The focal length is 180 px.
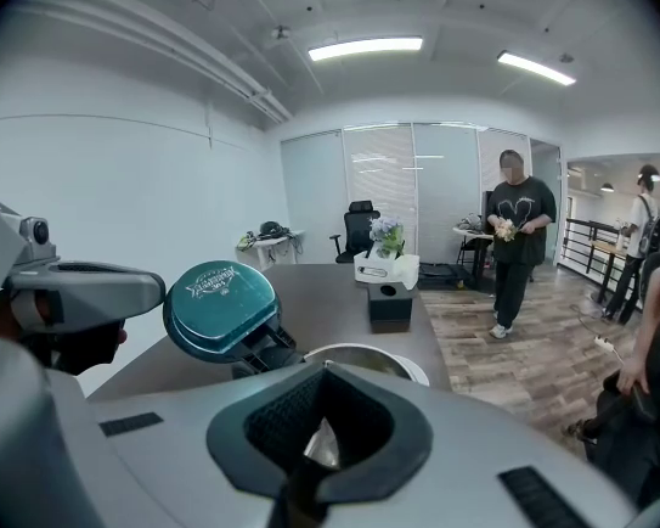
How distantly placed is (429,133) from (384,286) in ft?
10.098

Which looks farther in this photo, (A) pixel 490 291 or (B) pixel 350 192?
(B) pixel 350 192

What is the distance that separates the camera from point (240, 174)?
2304mm

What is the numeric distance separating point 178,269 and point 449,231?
365.9cm

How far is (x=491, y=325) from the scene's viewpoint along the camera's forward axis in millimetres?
1346

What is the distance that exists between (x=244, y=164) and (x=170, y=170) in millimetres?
1230

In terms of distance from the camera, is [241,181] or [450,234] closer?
[241,181]

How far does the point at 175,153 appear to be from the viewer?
1348 mm

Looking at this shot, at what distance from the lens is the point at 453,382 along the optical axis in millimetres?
925

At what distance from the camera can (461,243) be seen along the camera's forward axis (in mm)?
2685

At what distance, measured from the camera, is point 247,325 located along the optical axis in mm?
120

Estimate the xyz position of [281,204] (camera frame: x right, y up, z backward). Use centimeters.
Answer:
(-85.7, 104.9, -313.3)

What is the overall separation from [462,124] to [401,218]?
6.102ft

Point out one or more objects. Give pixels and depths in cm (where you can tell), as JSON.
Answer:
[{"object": "pale tea bag", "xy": [322, 439]}, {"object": "lid", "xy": [219, 309], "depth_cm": 11.5}]

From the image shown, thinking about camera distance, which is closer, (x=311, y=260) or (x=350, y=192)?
(x=350, y=192)

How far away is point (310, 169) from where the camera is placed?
9.532 feet

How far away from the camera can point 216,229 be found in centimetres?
196.1

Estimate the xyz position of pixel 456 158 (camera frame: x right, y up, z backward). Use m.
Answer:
(1.958, 1.661, -2.333)
